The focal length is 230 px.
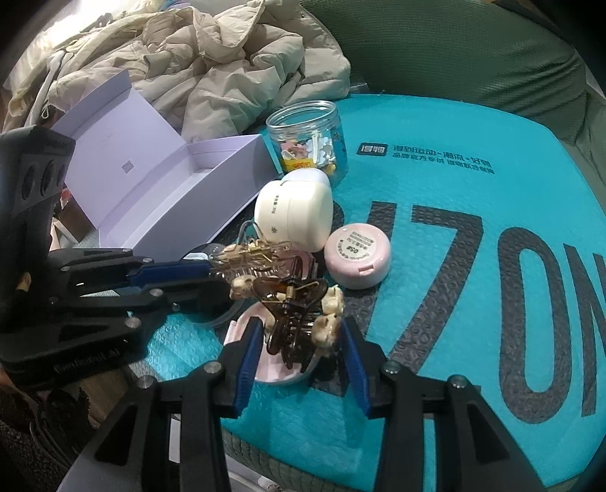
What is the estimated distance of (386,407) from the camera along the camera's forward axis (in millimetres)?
62

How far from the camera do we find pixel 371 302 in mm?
152

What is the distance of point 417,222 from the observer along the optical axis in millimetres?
181

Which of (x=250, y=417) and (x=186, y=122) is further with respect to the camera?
(x=186, y=122)

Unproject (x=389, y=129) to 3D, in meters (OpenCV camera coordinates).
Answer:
(0.134, -0.201, 0.294)

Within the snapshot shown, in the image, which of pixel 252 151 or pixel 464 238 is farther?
pixel 252 151

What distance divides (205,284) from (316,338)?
70mm

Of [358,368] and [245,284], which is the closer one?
[358,368]

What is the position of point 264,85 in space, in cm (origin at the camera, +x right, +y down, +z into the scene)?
(-6.9, -33.4, 34.4)

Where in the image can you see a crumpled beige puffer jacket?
(212, 64)

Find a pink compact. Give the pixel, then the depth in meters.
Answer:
(358, 256), 0.153 meters

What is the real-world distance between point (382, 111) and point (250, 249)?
379 mm

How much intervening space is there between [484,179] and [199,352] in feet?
1.083

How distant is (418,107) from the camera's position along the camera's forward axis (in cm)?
33.5

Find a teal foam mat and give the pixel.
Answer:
(474, 182)

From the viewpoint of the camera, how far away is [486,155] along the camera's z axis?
0.212 meters

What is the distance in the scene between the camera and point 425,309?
0.452 ft

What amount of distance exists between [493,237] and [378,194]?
4.68 inches

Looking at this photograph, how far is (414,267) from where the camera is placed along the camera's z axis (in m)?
0.158

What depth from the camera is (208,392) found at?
0.208ft
